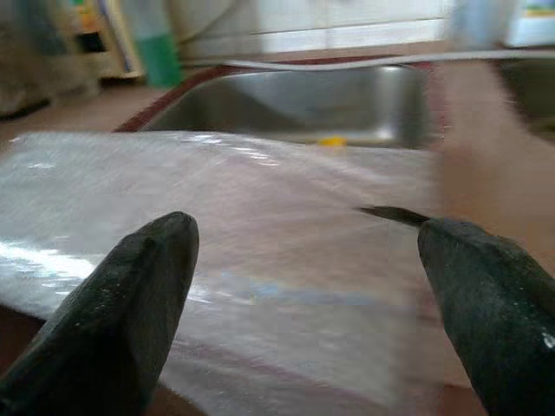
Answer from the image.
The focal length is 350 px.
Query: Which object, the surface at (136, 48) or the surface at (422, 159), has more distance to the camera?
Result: surface at (136, 48)
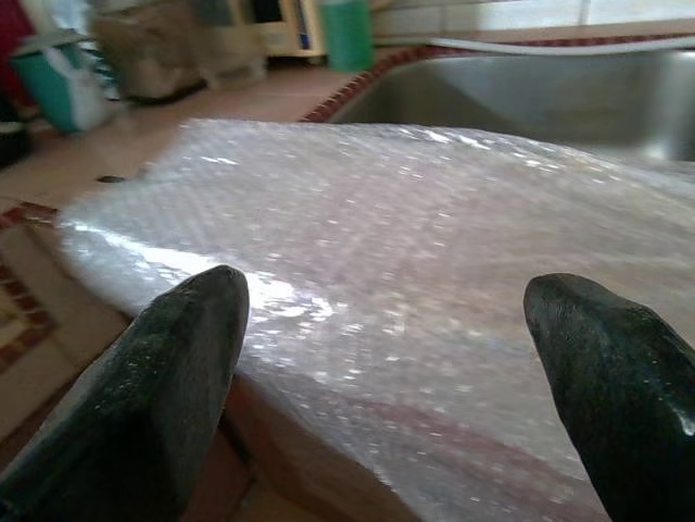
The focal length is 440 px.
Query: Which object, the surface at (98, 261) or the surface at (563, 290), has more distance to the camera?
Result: surface at (98, 261)
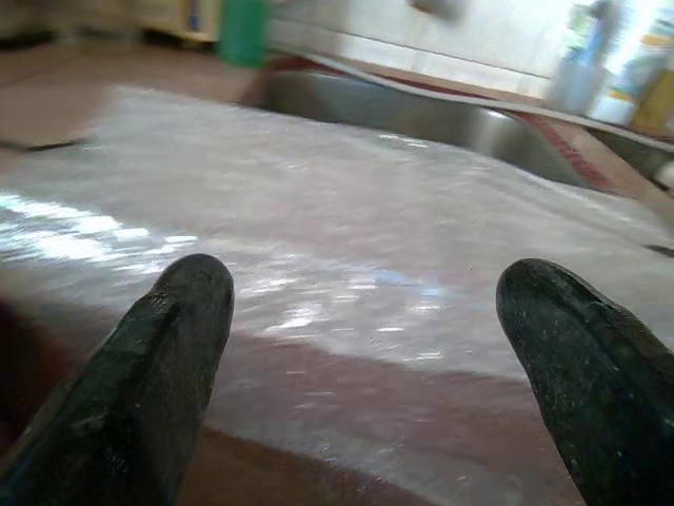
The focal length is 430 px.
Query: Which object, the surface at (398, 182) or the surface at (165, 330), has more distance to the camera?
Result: surface at (398, 182)
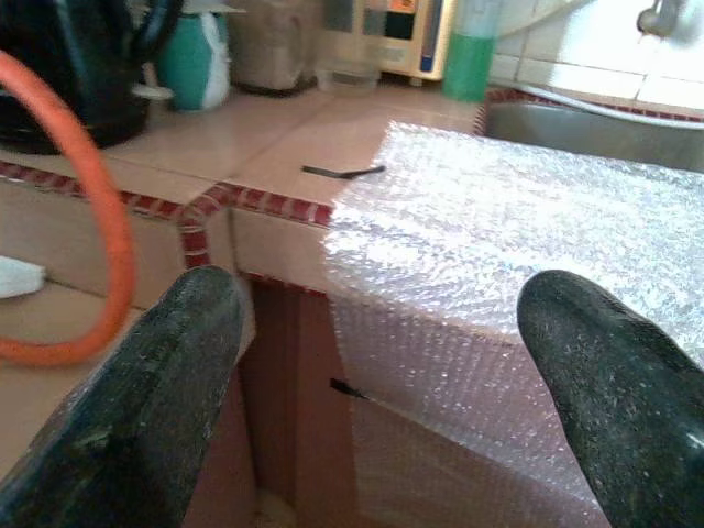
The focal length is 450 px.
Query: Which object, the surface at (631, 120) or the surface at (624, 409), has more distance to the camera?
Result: surface at (631, 120)
